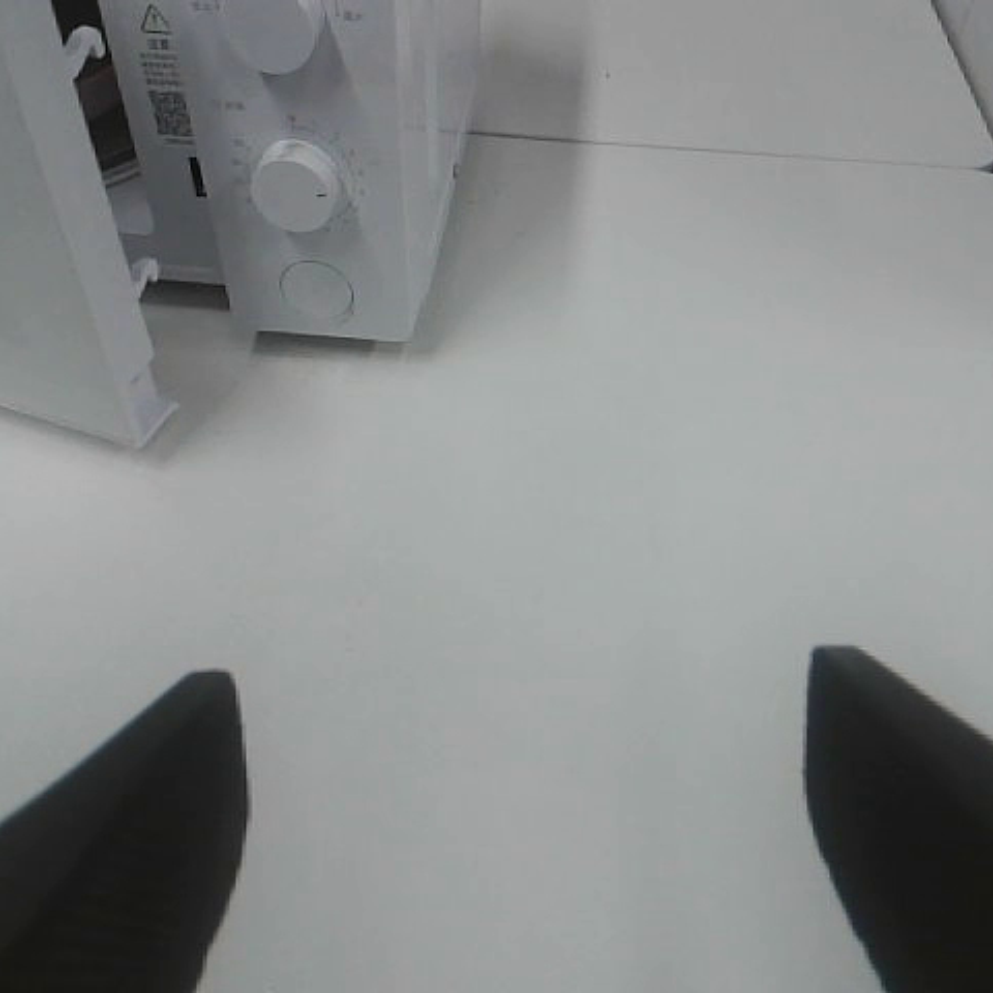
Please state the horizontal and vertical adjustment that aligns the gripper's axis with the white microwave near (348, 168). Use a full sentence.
The lateral and vertical move bringing the gripper in line with the white microwave near (348, 168) is 6.4 centimeters left and 2.9 centimeters up.
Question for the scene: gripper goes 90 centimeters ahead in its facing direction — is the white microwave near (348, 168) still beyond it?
nope
